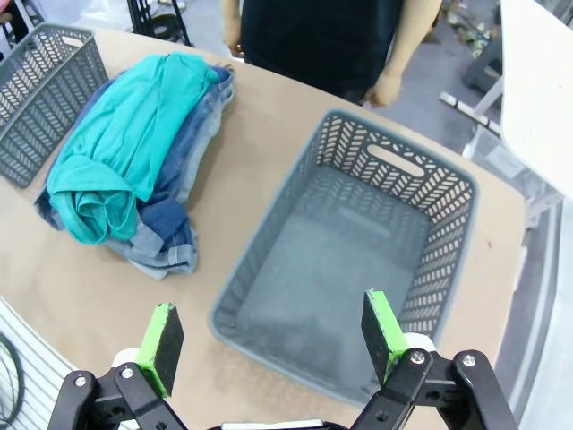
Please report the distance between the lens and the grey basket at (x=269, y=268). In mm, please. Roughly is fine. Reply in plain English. About 434 millimeters from the camera.
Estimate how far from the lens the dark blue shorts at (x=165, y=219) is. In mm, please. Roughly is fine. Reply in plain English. 364 millimeters.
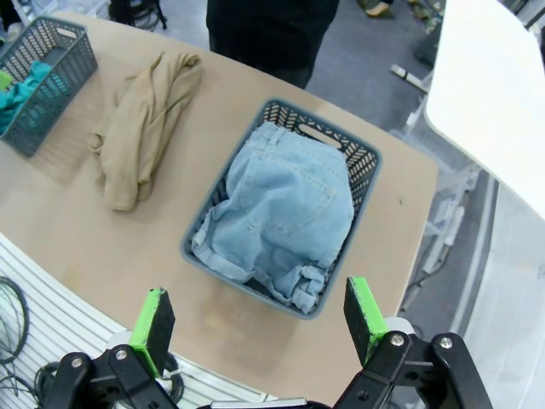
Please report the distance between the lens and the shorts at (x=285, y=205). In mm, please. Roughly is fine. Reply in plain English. About 417 millimeters from the camera.
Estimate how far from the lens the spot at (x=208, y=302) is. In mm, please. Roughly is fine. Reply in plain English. 526 millimeters.
